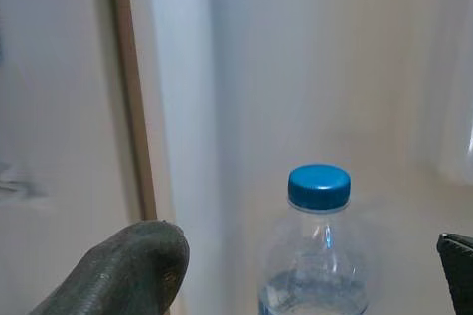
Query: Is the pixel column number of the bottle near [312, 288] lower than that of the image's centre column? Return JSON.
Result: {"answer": "no"}
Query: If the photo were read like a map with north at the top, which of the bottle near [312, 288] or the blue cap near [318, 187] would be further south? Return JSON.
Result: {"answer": "the bottle"}
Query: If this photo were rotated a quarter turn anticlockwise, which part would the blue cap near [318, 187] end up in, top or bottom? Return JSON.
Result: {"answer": "top"}
